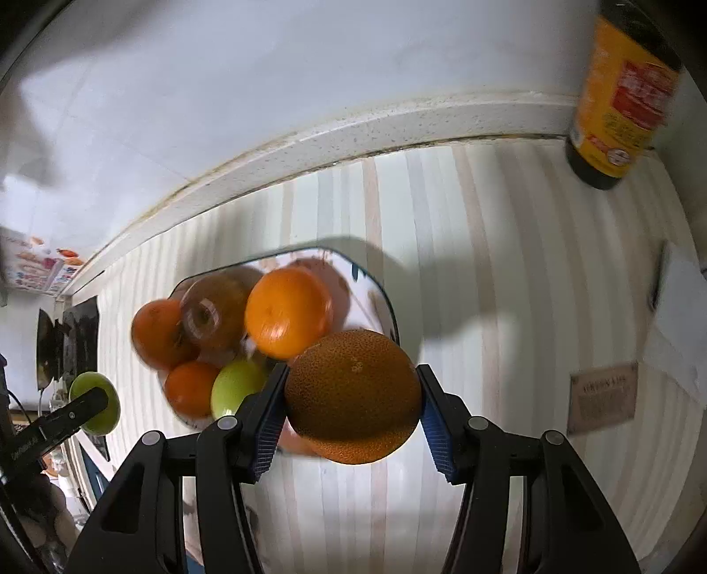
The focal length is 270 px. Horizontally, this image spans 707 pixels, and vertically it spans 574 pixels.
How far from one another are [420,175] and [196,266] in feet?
0.85

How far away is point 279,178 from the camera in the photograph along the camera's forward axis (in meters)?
0.26

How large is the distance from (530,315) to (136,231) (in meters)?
0.49

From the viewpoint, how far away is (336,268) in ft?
0.63

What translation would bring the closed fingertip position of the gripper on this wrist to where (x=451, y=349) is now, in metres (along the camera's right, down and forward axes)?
(0.067, -0.003, 0.048)

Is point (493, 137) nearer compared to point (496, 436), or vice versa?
point (496, 436)

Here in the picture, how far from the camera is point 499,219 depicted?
0.583ft

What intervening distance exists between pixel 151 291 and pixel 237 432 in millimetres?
363

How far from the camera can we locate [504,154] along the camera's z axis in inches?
7.12

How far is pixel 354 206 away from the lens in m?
0.22

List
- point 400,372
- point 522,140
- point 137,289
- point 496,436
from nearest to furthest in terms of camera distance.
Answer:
point 496,436 → point 400,372 → point 522,140 → point 137,289

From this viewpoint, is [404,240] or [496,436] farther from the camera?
[404,240]

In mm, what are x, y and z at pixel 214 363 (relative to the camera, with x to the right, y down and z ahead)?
(-118, 54, 209)

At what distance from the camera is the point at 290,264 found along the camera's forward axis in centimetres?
20.5

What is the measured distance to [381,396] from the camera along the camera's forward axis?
0.08 metres

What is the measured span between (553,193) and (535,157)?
38 millimetres

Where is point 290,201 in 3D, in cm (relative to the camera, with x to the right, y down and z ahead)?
(-5.9, -9.6, 24.7)

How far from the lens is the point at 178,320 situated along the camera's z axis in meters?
0.20

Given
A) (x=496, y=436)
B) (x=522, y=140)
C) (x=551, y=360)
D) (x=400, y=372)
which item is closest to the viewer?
(x=496, y=436)

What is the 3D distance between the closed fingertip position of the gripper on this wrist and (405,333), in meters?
0.07

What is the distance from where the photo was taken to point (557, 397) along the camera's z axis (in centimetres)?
14.4

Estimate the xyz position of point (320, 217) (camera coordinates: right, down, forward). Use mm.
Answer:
(-28, -73, 232)

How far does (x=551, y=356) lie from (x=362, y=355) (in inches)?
5.92

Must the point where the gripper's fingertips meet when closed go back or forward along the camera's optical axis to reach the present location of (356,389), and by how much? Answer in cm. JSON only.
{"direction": "back", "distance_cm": 4.7}

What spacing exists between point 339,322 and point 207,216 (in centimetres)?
22.8

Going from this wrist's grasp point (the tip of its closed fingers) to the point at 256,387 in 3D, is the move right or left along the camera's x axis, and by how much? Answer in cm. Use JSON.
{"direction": "left", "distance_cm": 6.8}

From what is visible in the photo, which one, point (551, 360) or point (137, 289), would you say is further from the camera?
point (137, 289)
